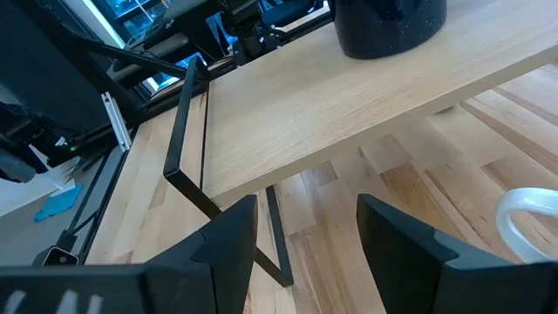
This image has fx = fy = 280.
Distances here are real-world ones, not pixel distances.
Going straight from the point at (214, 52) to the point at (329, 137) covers 36.7in.
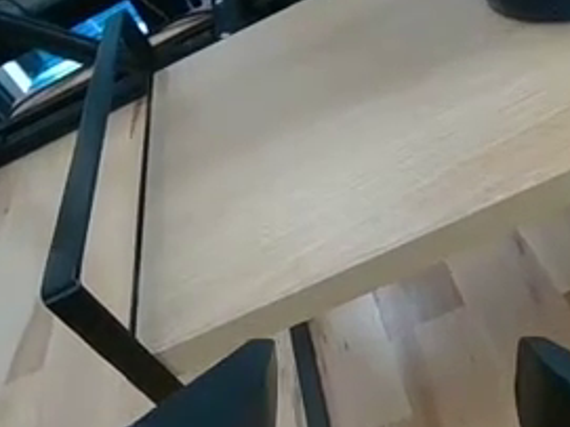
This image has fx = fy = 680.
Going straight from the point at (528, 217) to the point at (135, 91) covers 8.4in.
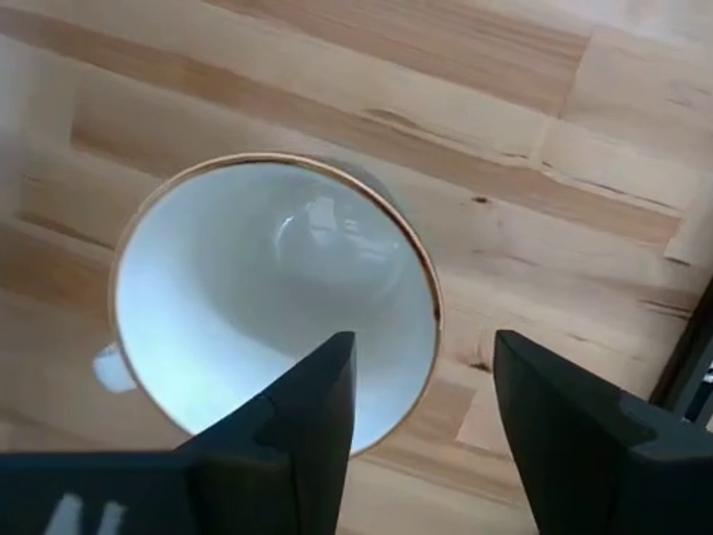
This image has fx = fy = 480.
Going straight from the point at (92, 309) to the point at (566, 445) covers 10.9in.
